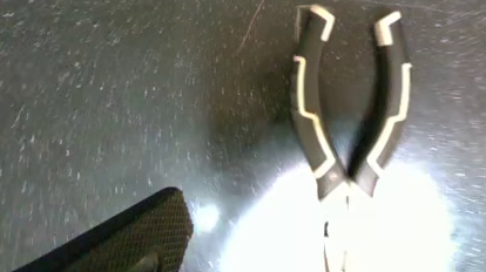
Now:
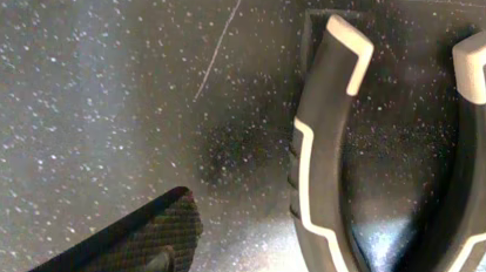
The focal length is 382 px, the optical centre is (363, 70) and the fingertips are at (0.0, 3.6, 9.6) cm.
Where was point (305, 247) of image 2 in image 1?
[299, 127]
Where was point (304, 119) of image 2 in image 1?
[300, 54]
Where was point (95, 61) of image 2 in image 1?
[183, 32]
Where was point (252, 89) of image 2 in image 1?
[269, 48]
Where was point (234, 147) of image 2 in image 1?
[257, 82]
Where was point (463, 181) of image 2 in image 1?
[384, 91]
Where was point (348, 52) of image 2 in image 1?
[321, 18]
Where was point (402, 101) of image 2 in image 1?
[350, 54]
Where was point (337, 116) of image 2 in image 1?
[316, 51]
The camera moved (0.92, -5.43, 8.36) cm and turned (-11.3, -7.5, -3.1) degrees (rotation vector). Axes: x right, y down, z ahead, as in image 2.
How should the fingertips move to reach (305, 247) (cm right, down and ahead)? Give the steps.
Same point in image 1: (299, 127)
Lens distortion: small
With the camera's turn undone = (299, 127) rotated by (11.3, 7.5, 3.1) degrees = (349, 49)
Parallax in y = 49 − 247 = -198 px
Pixels from centre = 49 − 70 = -21 px
Depth = (focal length × move down − pixels from centre × move ahead) / parallax = (382 × (-5.43) − (-21) × 8.36) / (-198) = (-2074.26 − (-175.56)) / (-198) = -1898.7 / (-198) = 9.6 cm
Right of the camera = (x − centre x) × depth / focal length = (305 − 363) × 9.6 / 382 = -1.5 cm
Down from the camera = (y − centre y) × depth / focal length = (247 − 70) × 9.6 / 382 = 4.4 cm
From the fingertips = (right, down, depth) − fingertips = (-1.5, 4.4, 9.6) − (0.0, 3.6, 9.6) = (-1.5, 0.8, 0.0) cm
Between the fingers? yes
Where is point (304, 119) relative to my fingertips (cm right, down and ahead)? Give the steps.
Same point in image 1: (300, 54)
Lens distortion: small
With the camera's turn undone = (300, 54) rotated by (11.3, 7.5, 3.1) degrees = (353, -25)
Parallax in y = -25 − 119 = -144 px
Pixels from centre = -25 − 70 = -95 px
Depth = (focal length × move down − pixels from centre × move ahead) / parallax = (382 × (-5.43) − (-95) × 8.36) / (-144) = (-2074.26 − (-794.2)) / (-144) = -1280.06 / (-144) = 8.9 cm
Right of the camera = (x − centre x) × depth / focal length = (304 − 363) × 8.9 / 382 = -1.4 cm
Down from the camera = (y − centre y) × depth / focal length = (119 − 70) × 8.9 / 382 = 1.1 cm
From the fingertips = (right, down, depth) − fingertips = (-1.4, 1.1, 8.9) − (0.0, 3.6, 9.6) = (-1.4, -2.5, -0.7) cm
Between the fingers? no
